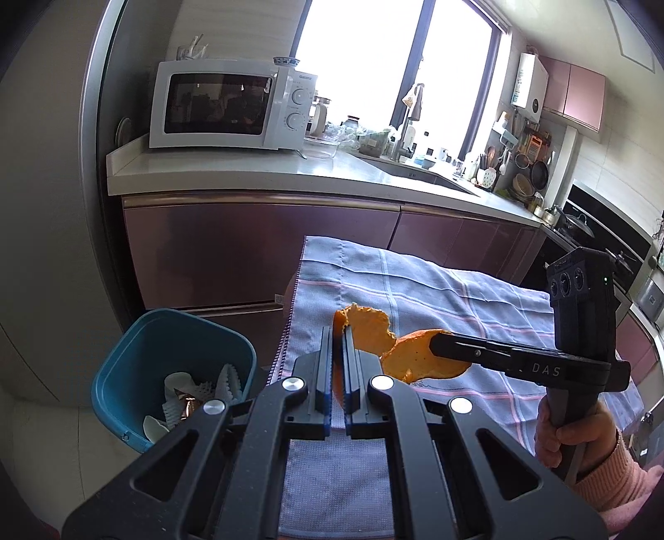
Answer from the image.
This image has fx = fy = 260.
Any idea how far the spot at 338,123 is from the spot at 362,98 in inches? 8.7 inches
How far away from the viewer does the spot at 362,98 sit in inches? 43.9 inches
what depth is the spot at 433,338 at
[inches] 7.2 inches
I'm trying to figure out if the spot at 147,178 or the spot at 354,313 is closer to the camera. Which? the spot at 354,313
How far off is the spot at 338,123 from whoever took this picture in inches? 43.1 inches
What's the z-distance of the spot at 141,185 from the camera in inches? 15.1 inches
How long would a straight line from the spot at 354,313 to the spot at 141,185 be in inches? 19.9 inches
